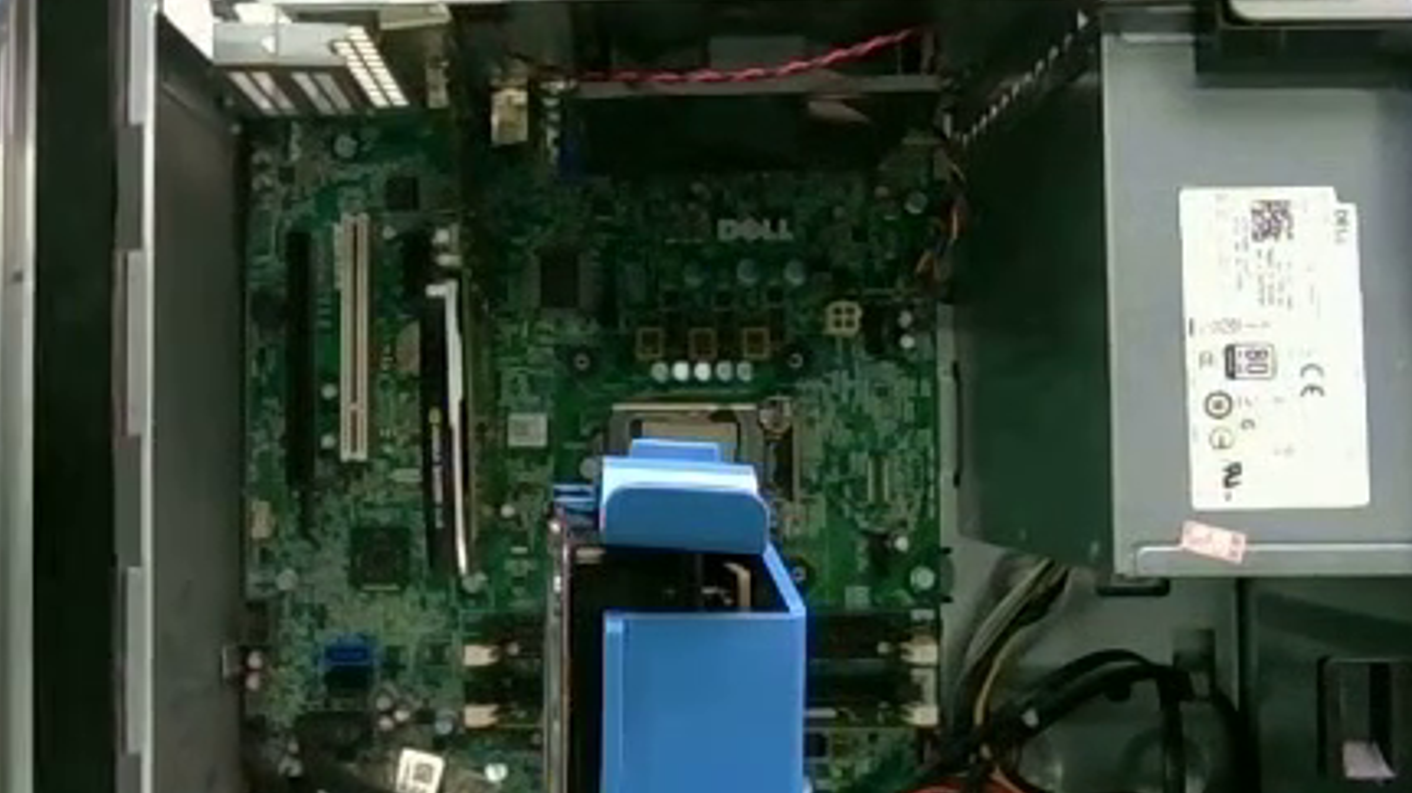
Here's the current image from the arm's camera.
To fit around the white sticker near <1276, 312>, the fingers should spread 4 centimetres.
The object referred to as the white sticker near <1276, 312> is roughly 8 centimetres long.
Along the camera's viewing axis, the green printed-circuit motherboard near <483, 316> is 42 centimetres out.
